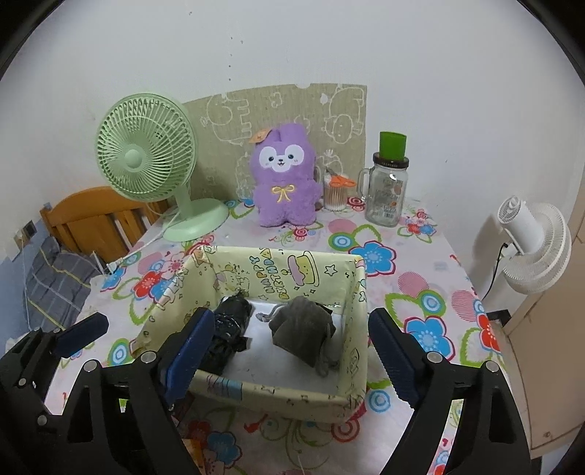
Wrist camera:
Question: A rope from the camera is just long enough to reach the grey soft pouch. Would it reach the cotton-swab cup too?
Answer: No.

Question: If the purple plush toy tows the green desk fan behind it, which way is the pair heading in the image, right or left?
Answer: Right.

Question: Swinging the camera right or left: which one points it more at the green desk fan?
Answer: Left.

